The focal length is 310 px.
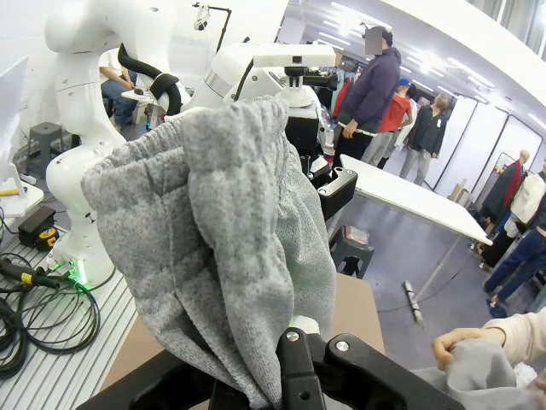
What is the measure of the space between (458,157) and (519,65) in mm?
2350

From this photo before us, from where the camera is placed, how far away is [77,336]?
0.602m

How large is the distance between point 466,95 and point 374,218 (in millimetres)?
3787

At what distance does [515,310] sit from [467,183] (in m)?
2.613

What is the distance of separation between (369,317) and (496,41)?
3983 mm

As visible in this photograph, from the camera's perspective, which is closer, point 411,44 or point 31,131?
point 31,131

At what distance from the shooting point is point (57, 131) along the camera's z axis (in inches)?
84.02

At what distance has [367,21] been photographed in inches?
173.02

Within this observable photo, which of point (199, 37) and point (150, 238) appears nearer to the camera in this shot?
point (150, 238)

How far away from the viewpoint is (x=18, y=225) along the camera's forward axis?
2.474ft

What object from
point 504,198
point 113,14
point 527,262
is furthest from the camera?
point 504,198

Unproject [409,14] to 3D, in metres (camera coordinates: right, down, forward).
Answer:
(1.694, -2.472, 2.999)

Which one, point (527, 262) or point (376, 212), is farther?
point (376, 212)

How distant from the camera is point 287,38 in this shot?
20.612ft

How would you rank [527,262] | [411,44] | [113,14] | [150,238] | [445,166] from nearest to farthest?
[150,238] < [113,14] < [527,262] < [411,44] < [445,166]

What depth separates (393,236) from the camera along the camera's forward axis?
331.6 cm

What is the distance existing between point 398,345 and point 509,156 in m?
3.862

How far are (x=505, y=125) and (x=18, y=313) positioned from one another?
19.040 ft

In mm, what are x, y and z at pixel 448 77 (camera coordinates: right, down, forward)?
(3561, -2779, 5159)

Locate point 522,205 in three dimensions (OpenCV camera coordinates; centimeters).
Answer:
(284.7, -10.2, 271.6)

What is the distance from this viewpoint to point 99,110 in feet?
1.934

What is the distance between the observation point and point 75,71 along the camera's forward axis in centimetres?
50.0

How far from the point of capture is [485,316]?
2.419m
